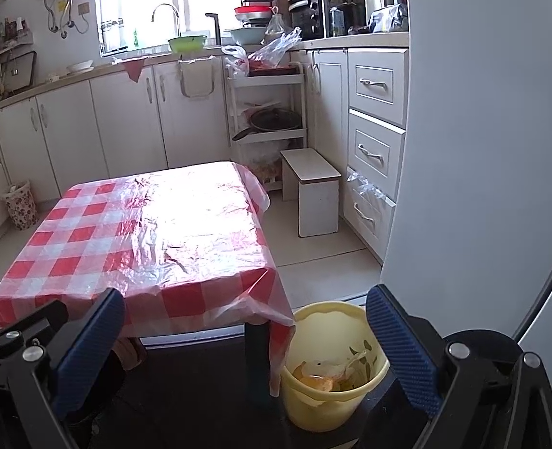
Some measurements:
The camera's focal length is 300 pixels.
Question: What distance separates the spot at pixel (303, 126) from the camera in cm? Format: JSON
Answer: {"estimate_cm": 145.1}

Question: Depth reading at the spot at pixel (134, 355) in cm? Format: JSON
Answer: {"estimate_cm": 68.1}

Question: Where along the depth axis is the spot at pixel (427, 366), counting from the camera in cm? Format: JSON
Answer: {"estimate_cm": 7.2}

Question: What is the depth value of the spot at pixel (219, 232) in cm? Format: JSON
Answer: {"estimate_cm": 51.0}

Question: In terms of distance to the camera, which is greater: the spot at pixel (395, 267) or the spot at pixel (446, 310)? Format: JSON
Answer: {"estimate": "spot at pixel (395, 267)"}

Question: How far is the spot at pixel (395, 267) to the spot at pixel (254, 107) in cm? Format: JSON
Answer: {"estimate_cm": 117.2}

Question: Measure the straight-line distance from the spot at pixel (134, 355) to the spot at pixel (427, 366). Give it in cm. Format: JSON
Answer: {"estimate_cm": 80.2}

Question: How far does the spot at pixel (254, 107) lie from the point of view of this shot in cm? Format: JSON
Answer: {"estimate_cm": 148.5}

